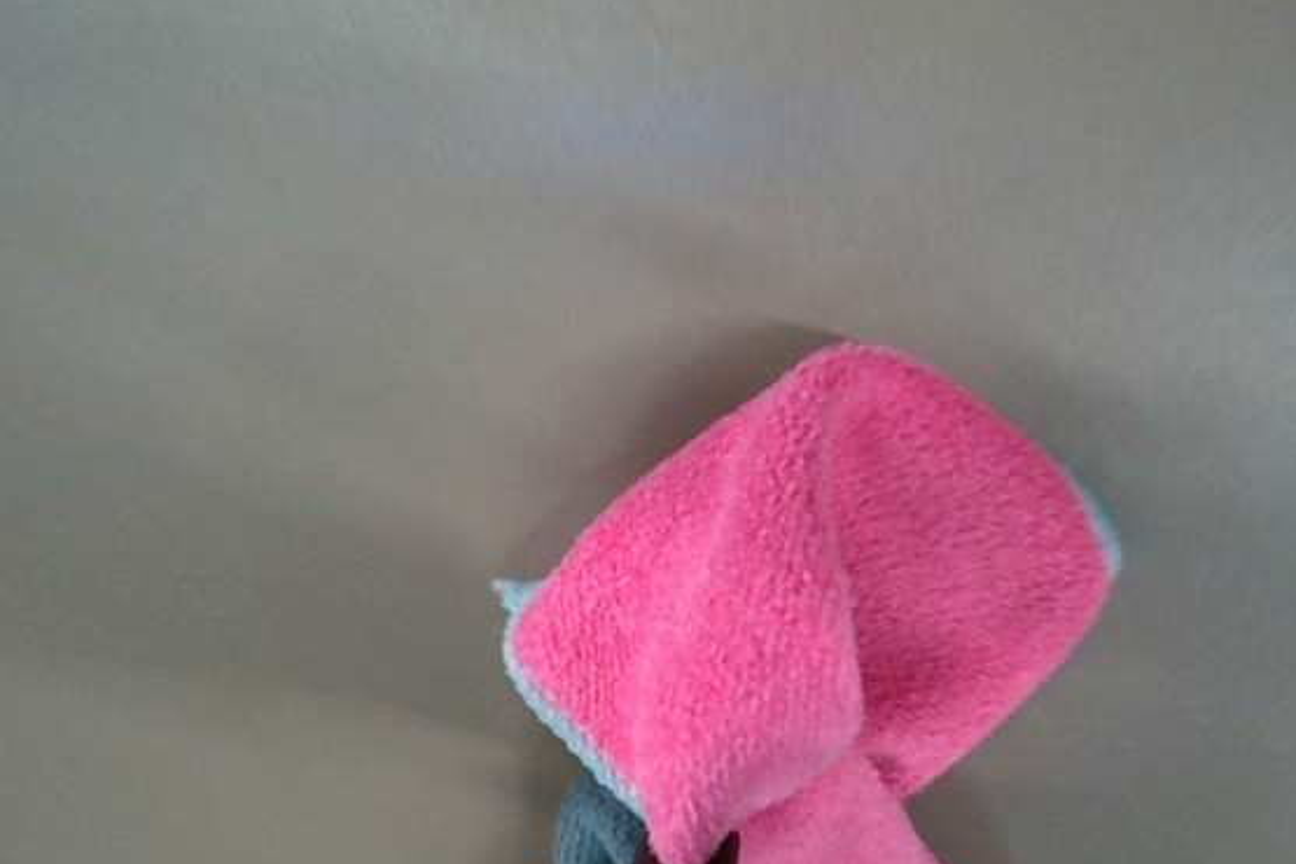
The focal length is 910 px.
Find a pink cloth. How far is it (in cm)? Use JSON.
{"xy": [797, 622], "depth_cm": 14.7}
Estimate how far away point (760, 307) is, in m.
0.175
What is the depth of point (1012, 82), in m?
0.160
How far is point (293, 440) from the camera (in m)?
0.186
